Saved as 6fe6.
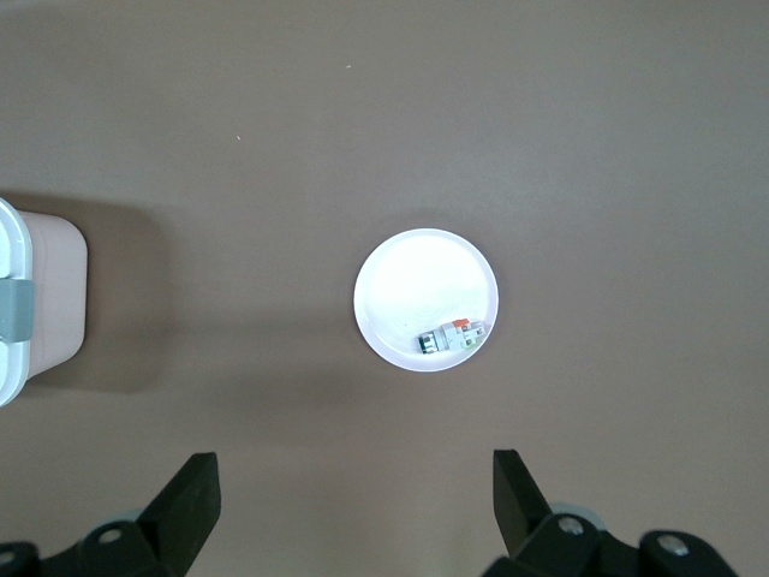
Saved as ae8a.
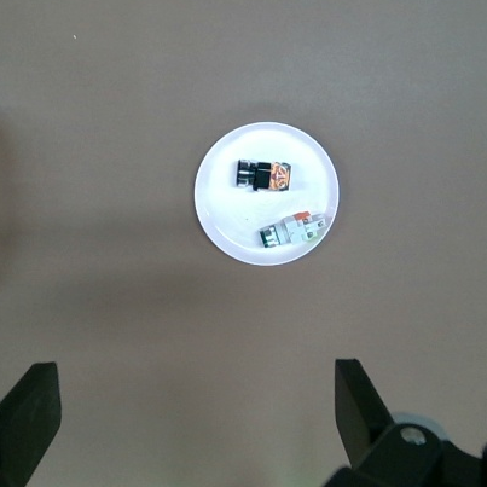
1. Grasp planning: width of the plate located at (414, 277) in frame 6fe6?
18.8 cm
